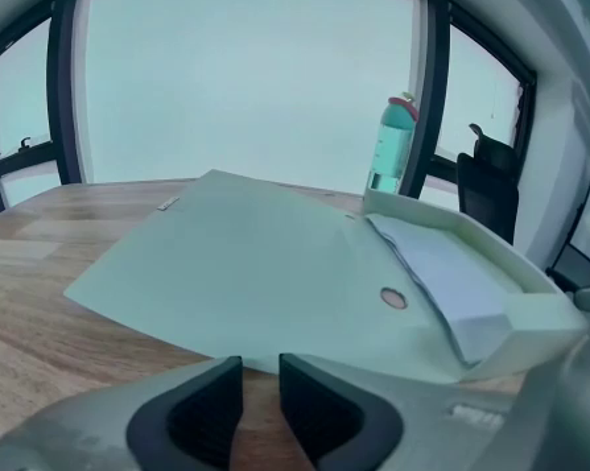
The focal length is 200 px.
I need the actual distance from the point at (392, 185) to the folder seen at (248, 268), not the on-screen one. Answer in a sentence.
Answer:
The point at (392, 185) and the folder seen at (248, 268) are 0.413 m apart.
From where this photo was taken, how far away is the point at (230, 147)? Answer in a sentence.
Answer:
The point at (230, 147) has a depth from the camera of 0.780 m.
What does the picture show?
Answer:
A gripper's view of a wooden table with an open pale green folder or box holding white paper, with a bottle, an office chair and windows behind it.
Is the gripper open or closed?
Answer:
The gripper is slightly open, with a narrow gap between its fingertips.
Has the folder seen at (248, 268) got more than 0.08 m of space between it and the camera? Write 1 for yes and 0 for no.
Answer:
1
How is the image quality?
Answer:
Slightly soft, with a greenish tint
